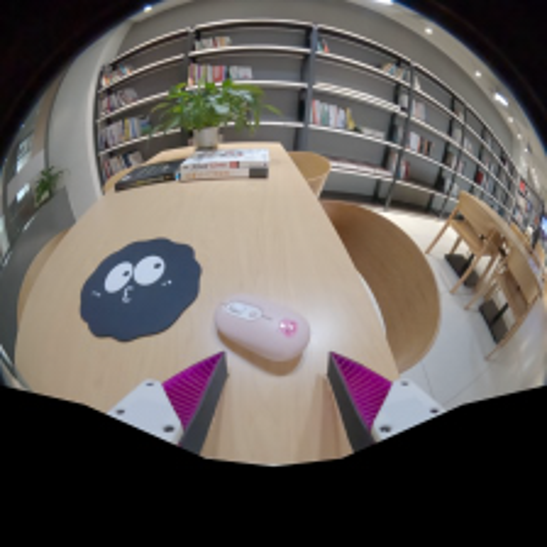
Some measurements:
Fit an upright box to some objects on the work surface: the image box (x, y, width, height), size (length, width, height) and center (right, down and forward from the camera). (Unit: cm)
- pink computer mouse: [215, 293, 95, 68]; [9.6, 5.3, 3.7]; [-1.2, 5.7, 21.3] cm

